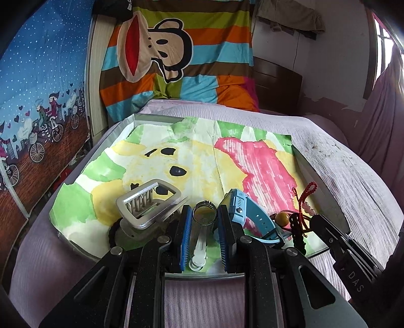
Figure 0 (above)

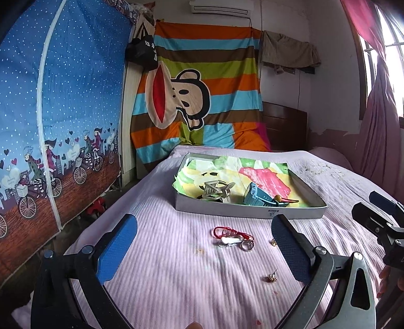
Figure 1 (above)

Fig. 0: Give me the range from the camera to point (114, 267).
Roughly 5.2 cm
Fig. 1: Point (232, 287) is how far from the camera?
Roughly 14.2 cm
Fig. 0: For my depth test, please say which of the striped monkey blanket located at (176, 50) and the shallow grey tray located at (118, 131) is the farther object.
The striped monkey blanket
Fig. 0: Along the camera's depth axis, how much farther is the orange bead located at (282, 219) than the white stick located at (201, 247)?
Roughly 2.7 cm
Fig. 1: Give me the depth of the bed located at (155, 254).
Roughly 16.6 cm
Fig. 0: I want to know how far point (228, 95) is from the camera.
Roughly 105.3 cm
